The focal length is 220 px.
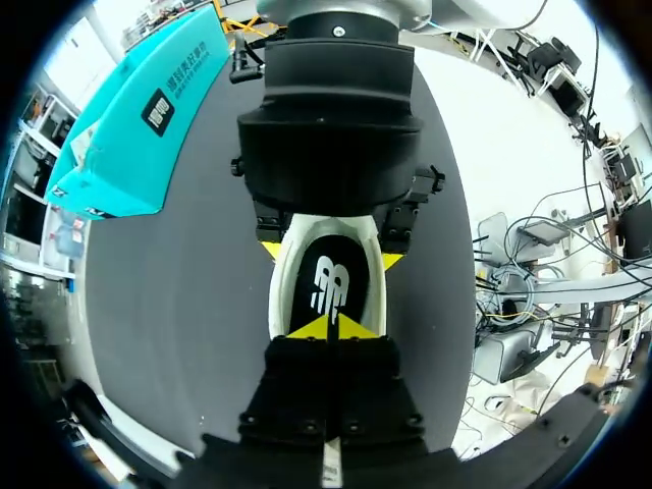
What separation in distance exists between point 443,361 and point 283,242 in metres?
0.22

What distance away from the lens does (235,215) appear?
0.23 meters

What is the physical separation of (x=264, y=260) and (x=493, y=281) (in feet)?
3.35

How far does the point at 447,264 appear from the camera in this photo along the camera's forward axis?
218mm

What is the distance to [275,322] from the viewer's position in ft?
0.43

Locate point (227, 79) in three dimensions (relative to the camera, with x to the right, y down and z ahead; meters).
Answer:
(-0.201, -0.300, 0.288)

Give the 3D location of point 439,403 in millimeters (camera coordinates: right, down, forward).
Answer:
(131, 206, 181)

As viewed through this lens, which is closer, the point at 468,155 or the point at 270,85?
the point at 270,85

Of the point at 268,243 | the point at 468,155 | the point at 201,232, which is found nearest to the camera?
the point at 268,243

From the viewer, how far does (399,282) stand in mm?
214

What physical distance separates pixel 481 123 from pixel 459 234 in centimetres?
148.3

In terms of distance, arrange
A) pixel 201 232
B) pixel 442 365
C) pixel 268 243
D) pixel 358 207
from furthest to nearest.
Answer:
pixel 201 232, pixel 442 365, pixel 268 243, pixel 358 207

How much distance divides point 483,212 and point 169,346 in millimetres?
1379

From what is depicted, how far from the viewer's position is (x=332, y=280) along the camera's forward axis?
0.18 m

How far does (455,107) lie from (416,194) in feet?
5.14

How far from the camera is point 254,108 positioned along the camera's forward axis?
265mm

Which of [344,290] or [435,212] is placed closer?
[344,290]

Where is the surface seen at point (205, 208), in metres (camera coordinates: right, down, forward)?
(-0.159, -0.036, 0.231)

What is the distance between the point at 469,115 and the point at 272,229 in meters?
1.62

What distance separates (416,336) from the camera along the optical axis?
0.660 feet

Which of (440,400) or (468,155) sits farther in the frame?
(468,155)

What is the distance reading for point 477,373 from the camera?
687 mm

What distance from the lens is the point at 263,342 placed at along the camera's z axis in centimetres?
19.9
